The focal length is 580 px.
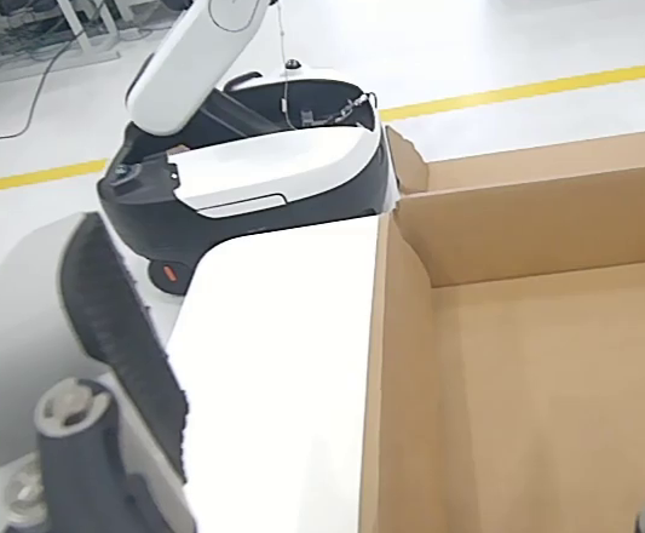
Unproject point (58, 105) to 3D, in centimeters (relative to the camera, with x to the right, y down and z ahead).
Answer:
(-126.3, -77.1, 290.7)

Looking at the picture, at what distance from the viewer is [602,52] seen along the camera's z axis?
79.59 inches

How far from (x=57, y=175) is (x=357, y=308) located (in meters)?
2.299

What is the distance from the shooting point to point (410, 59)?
2347mm

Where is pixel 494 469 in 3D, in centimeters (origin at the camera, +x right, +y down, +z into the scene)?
(8.5, 10.1, 28.1)

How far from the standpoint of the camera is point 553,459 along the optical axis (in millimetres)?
275

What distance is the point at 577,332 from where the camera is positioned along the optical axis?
326 millimetres

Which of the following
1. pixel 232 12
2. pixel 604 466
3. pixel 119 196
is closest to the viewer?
pixel 604 466

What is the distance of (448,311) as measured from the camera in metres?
0.368

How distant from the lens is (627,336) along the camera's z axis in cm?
31.4

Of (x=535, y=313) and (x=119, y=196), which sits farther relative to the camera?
(x=119, y=196)

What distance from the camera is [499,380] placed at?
1.046ft

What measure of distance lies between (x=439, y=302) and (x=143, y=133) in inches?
52.04

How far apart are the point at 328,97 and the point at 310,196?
424 mm

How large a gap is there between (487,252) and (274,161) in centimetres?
104.5

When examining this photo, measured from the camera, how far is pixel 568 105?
5.982 feet

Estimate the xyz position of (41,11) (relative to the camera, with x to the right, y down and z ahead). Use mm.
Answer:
(-1764, -1602, 3768)

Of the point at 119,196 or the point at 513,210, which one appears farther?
the point at 119,196

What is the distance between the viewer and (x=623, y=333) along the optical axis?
0.316m

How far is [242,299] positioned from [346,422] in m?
0.140

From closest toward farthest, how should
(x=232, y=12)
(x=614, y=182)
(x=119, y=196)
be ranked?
(x=614, y=182) < (x=232, y=12) < (x=119, y=196)

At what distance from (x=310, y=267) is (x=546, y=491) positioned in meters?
0.238
